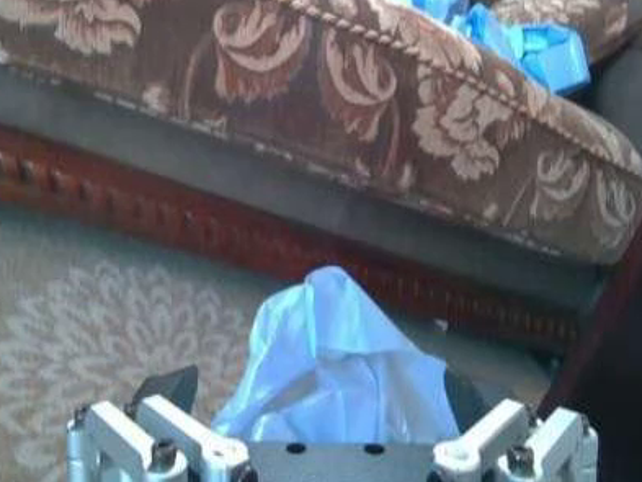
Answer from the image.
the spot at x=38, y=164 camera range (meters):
0.733
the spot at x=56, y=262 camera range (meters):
0.822
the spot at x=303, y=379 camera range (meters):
0.439
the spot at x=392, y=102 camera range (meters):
0.804
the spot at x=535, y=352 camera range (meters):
1.381
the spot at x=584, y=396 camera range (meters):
0.715
